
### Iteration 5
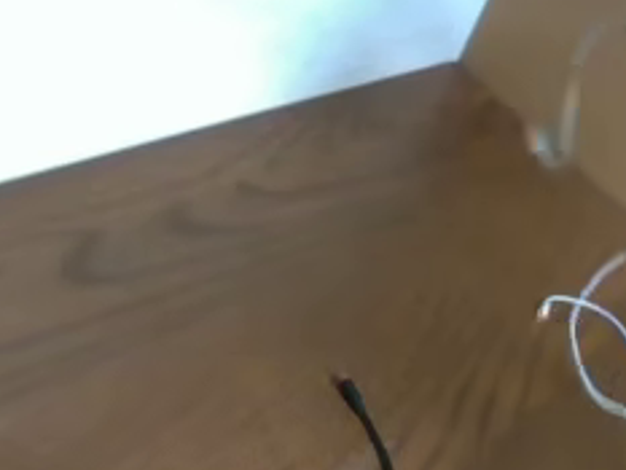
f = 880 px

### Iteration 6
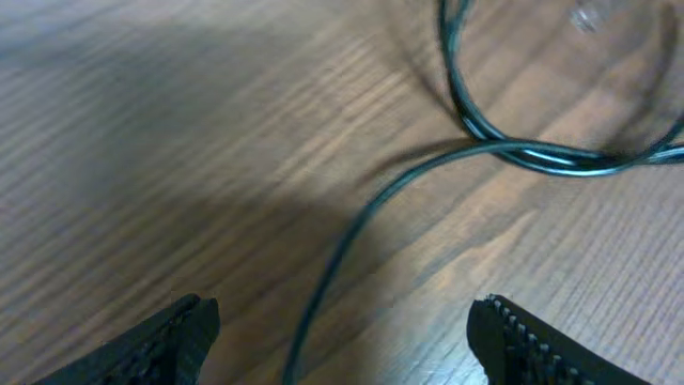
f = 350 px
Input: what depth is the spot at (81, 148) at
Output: Approximately 13.9 centimeters.
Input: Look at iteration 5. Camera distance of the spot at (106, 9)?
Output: Approximately 59.7 centimeters.
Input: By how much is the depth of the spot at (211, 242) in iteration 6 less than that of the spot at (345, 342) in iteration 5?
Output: 49.5 centimeters.
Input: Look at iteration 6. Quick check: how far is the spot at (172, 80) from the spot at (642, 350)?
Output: Approximately 22.4 centimeters.
